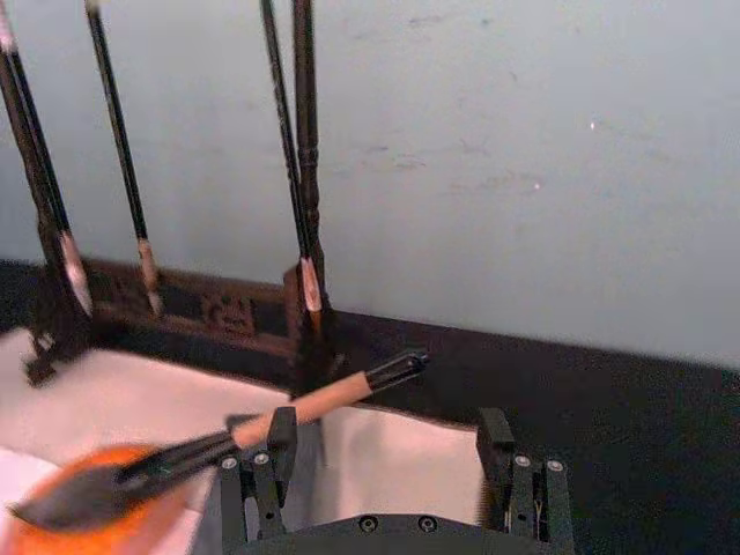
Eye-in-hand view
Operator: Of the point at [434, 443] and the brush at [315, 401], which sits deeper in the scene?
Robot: The point at [434, 443] is the farther one.
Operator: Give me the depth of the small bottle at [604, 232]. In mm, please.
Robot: There isn't a small bottle in this view.
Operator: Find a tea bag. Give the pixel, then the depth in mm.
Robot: This image doesn't seem to have a tea bag in it.
